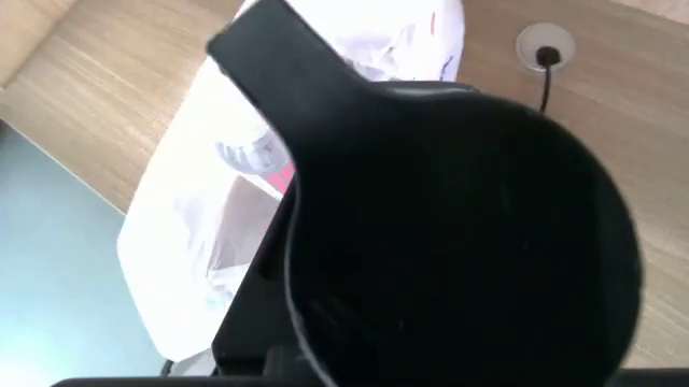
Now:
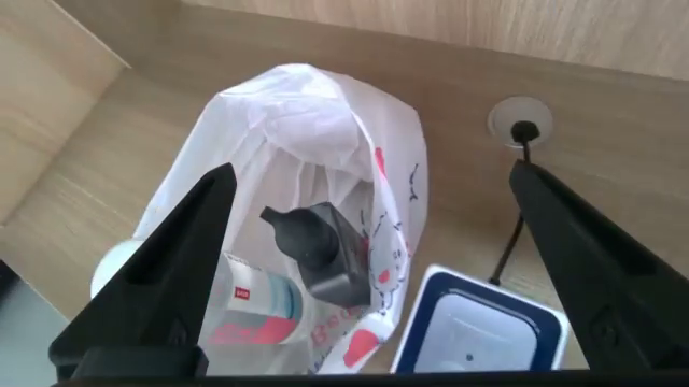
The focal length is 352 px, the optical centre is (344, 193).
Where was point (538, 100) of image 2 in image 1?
[565, 29]
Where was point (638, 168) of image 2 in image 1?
[640, 100]
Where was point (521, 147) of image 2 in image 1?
[543, 70]
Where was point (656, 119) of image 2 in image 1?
[666, 60]
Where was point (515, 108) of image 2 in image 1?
[542, 33]
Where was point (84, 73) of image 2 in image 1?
out of view
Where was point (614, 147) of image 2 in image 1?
[623, 80]
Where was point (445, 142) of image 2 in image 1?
[472, 56]
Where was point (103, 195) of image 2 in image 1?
[118, 68]
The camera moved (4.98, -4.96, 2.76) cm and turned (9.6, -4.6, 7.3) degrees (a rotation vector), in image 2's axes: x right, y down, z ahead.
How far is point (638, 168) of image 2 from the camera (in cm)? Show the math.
Match in image 1: (640, 100)
Lens distortion: small
With the camera's turn undone = (640, 100) rotated by (-9.6, 4.6, -7.3) degrees = (667, 117)
Disparity in y = 117 - 168 = -51 px
Pixels from centre = 117 - 193 = -76 px
Depth = (focal length * move down - pixels from centre * move ahead) / disparity = (352 * (-4.96) - (-76) * 2.76) / (-51) = (-1745.92 - (-209.76)) / (-51) = -1536.16 / (-51) = 30.1 cm
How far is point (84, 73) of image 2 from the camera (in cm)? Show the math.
Match in image 1: out of view, so can't triangulate
Depth: about 50.9 cm
